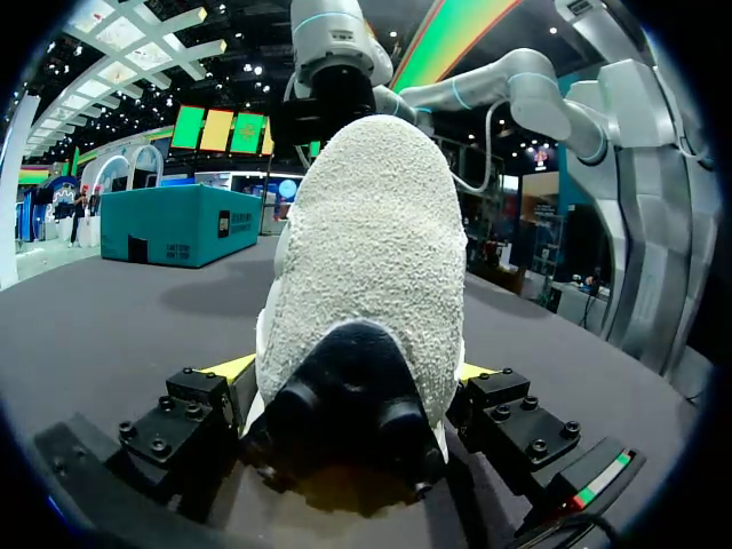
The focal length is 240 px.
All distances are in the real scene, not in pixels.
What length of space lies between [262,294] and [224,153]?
621.4 centimetres

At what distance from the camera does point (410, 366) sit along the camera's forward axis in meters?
0.060

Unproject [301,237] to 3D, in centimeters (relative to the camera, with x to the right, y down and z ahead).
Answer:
(-1.7, -1.1, 7.0)

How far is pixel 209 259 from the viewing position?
38.1cm

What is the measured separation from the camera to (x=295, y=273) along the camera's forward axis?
6.9 cm

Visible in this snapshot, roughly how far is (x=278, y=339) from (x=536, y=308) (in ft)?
1.494

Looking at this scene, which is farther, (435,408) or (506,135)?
(506,135)

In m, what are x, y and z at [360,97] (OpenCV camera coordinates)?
(0.002, -0.181, 0.201)

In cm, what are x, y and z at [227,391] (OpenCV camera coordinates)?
(-4.8, 4.3, 7.2)

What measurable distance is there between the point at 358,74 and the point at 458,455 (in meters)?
0.320

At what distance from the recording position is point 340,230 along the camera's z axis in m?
0.068

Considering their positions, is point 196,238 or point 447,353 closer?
point 447,353

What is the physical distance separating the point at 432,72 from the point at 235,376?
595.1 cm

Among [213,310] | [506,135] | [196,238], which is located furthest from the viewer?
[506,135]

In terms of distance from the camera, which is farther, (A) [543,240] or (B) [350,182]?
(A) [543,240]

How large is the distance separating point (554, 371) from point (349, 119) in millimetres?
311

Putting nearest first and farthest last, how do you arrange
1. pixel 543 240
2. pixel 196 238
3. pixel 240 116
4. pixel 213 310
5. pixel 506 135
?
pixel 213 310 → pixel 196 238 → pixel 543 240 → pixel 506 135 → pixel 240 116

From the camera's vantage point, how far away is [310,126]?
205 millimetres

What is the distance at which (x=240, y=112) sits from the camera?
14.890ft

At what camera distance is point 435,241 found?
6.8 centimetres

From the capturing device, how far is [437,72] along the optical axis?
366.4cm

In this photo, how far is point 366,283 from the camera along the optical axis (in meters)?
0.065

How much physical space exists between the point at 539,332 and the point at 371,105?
335 millimetres
